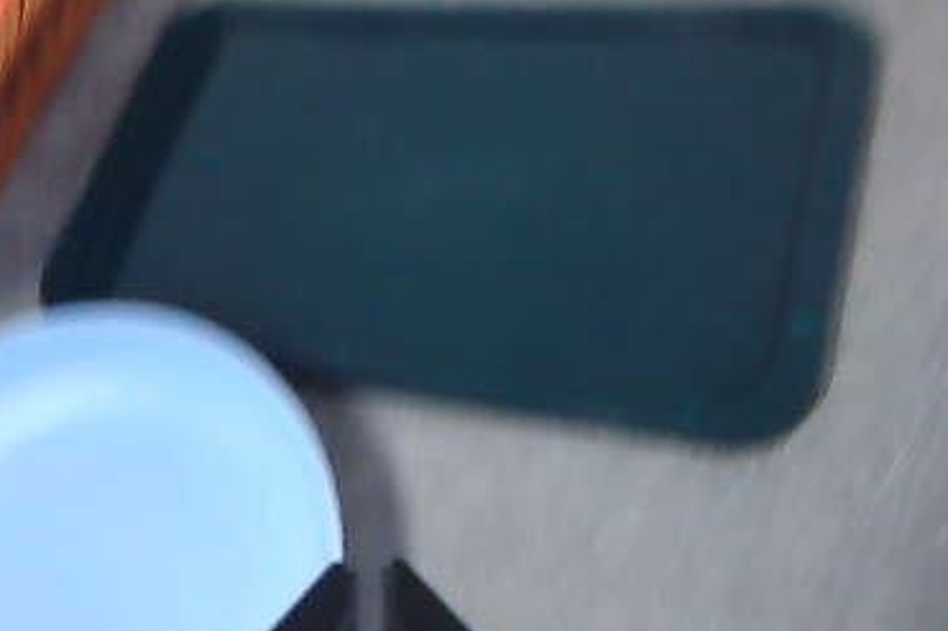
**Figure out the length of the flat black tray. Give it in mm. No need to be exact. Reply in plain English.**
That's around 266 mm.

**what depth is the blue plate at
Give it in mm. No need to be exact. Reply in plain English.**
Somewhere near 364 mm.

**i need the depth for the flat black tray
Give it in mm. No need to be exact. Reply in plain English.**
Around 378 mm.

